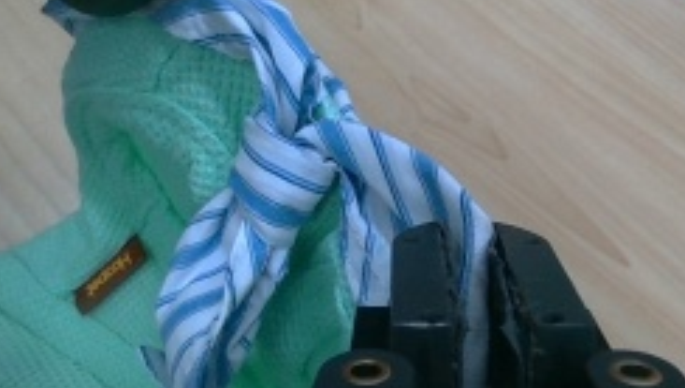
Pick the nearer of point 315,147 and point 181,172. Point 315,147
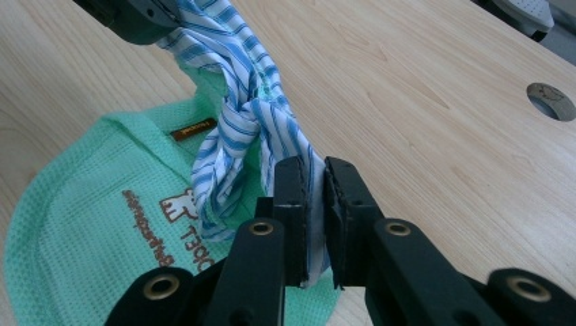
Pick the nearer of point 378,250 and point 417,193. Point 378,250
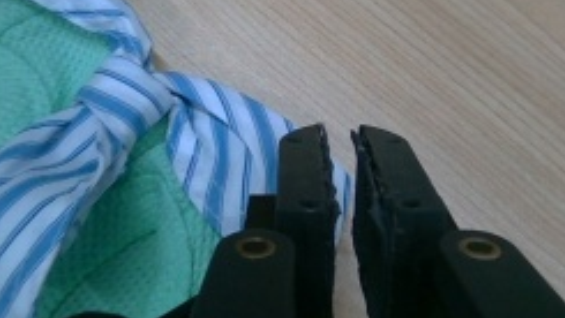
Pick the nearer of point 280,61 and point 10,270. Point 10,270
